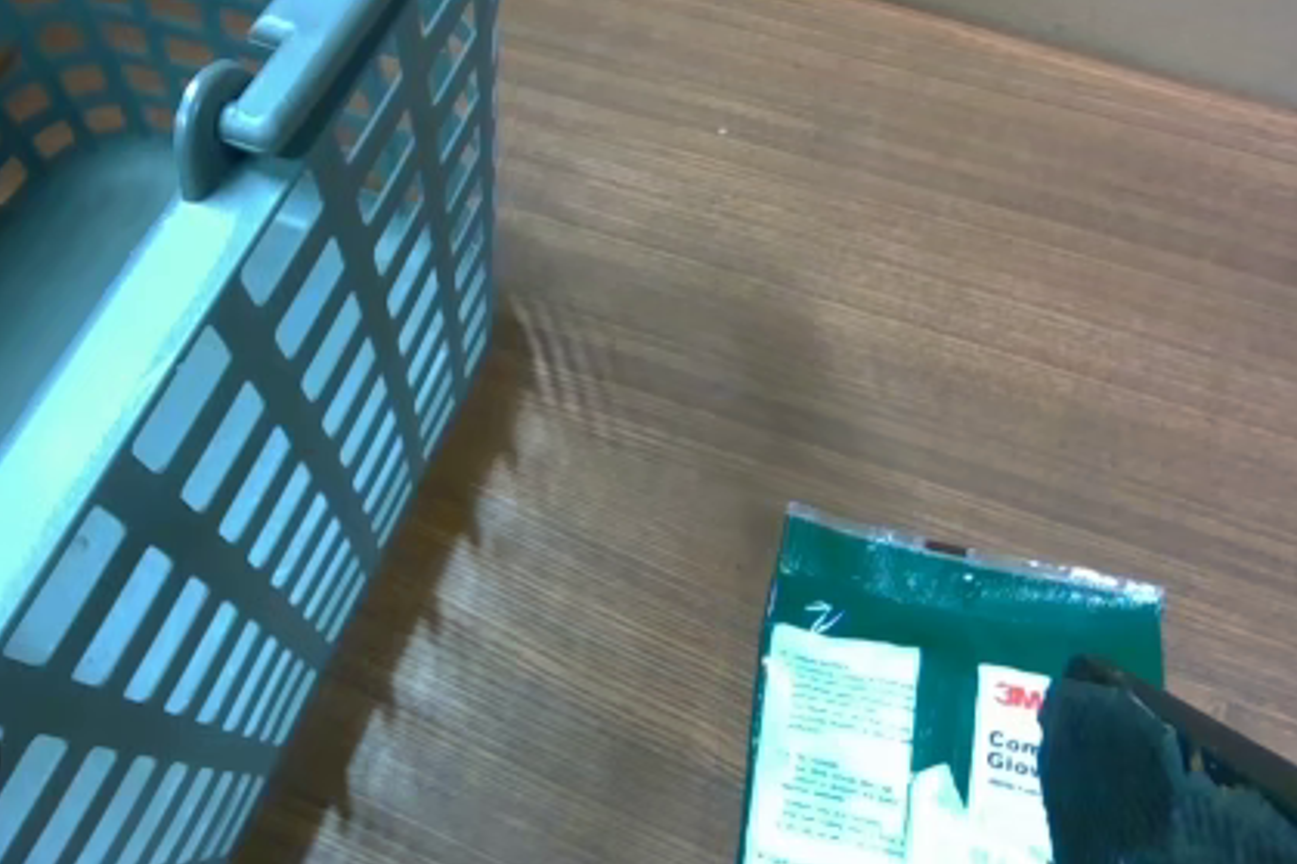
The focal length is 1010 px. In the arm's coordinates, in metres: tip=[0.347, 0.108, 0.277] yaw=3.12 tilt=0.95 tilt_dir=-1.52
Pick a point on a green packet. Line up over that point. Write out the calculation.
Green packet: at (920, 636)
Going straight down, the gripper lands at: (595, 854)
Gap right in the picture ≈ 0.118 m
Gap up in the picture ≈ 0.071 m
Picture right, in the arm's axes = (cos(yaw), sin(yaw)) = (cos(3.12), sin(3.12)) = (-1.000, 0.022)
Picture up, in the arm's axes = (-sin(yaw), cos(yaw)) = (-0.022, -1.000)
Move = gap right × picture right + gap up × picture up = 0.118 × (-1.000, 0.022) + 0.071 × (-0.022, -1.000) = (-0.120, -0.068) m
Target = tip + move = (0.347, 0.108) + (-0.120, -0.068) = (0.227, 0.040) m
Length of the move = √((-0.120)² + (-0.068)²) = 0.138 m
Lined up to begin with (within 0.02 m)? 0.138 ≥ 0.02, so no
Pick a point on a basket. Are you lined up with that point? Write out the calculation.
Basket: at (10, 78)
Going straight down, the gripper lands at: (595, 854)
Gap right in the picture ≈ -0.242 m
Gap up in the picture ≈ 0.294 m
Picture right, in the arm's axes = (cos(yaw), sin(yaw)) = (cos(3.12), sin(3.12)) = (-1.000, 0.022)
Picture up, in the arm's axes = (-sin(yaw), cos(yaw)) = (-0.022, -1.000)
Move = gap right × picture right + gap up × picture up = -0.242 × (-1.000, 0.022) + 0.294 × (-0.022, -1.000) = (0.236, -0.299) m
Target = tip + move = (0.347, 0.108) + (0.236, -0.299) = (0.583, -0.191) m
Length of the move = √(0.236² + (-0.299)²) = 0.381 m
Lined up (within 0.02 m)? 0.381 ≥ 0.02, so no
